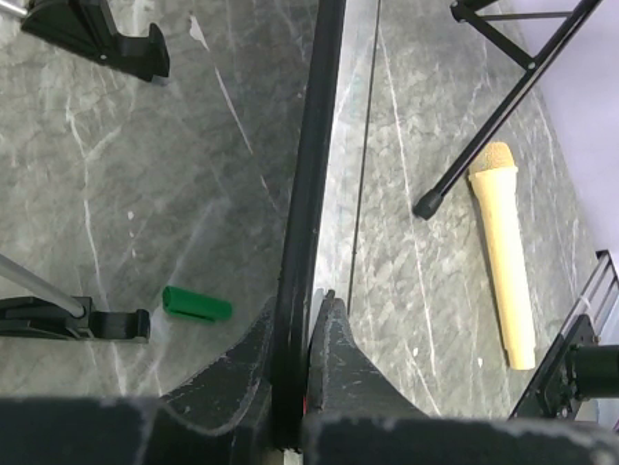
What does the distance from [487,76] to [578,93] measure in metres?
0.238

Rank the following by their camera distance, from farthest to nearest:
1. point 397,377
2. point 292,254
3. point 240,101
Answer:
point 397,377
point 240,101
point 292,254

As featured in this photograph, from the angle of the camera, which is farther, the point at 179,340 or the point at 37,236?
the point at 179,340

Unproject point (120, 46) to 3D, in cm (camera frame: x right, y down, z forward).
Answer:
(-10.0, -9.9, 29.1)

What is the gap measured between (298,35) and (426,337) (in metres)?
0.271

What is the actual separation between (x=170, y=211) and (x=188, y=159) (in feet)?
0.120

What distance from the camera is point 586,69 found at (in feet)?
2.589

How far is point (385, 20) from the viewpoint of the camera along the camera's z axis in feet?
1.703

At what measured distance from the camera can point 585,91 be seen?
80.1 cm

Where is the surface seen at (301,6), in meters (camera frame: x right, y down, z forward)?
(-0.006, -0.181, 0.435)

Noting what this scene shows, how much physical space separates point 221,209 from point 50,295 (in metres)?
0.158

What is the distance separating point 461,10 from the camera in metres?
0.569

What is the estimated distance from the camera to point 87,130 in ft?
0.941

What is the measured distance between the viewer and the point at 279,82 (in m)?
0.398

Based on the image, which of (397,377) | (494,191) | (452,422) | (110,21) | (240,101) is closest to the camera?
(452,422)

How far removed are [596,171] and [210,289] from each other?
0.731 metres

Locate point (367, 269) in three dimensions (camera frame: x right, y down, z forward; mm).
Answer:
(46, 30, 425)

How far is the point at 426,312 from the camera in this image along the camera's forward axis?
0.470m

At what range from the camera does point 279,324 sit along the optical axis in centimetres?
11.3

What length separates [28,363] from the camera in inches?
9.60

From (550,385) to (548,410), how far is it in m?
0.029

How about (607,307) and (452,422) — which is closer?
(452,422)

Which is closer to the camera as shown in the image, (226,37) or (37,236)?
(37,236)
